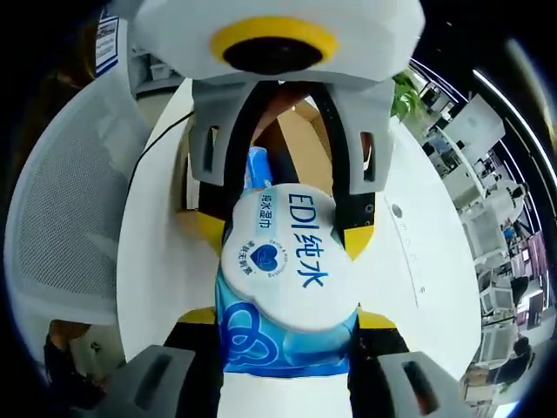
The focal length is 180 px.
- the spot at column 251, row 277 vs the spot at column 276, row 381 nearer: spot at column 251, row 277
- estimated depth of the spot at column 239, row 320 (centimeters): 7.5
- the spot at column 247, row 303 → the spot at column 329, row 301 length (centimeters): 3.8
